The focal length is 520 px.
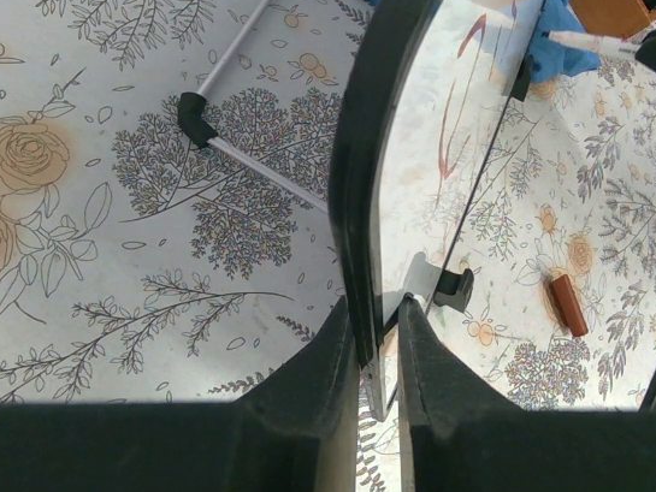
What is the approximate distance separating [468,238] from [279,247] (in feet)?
0.400

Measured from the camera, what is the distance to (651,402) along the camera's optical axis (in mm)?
360

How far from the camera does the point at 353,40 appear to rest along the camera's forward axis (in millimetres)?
299

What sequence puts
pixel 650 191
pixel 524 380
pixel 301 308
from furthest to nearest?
pixel 650 191 → pixel 524 380 → pixel 301 308

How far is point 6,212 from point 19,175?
0.050ft

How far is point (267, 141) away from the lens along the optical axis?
0.853 ft

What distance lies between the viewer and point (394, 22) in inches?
2.73

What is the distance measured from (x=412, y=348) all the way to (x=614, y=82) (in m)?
0.437

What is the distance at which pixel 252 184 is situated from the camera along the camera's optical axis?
25.1 cm

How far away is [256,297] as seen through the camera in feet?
0.789

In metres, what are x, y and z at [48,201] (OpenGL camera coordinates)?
(-0.106, 0.017, -0.211)

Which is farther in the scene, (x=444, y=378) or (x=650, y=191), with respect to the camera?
(x=650, y=191)

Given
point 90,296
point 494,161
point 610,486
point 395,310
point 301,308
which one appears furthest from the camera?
point 494,161

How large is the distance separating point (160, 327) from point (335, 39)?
182 millimetres

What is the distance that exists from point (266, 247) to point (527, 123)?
0.729ft

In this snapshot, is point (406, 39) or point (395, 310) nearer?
point (406, 39)

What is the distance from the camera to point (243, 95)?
25.9cm

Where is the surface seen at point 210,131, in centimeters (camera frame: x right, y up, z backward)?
(-5.4, 5.3, -24.6)

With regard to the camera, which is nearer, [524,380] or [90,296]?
[90,296]

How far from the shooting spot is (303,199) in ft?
0.858

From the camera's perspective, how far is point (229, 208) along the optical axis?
0.244 metres

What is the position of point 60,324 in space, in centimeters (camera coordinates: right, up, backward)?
(-9.9, -2.9, -20.4)

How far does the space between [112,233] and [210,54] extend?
0.099 metres
